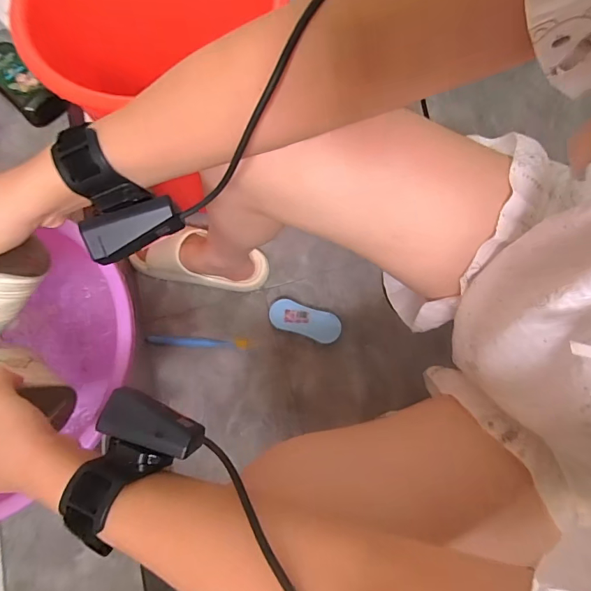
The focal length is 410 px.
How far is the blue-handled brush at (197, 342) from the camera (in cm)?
73.9
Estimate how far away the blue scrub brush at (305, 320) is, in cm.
73.3
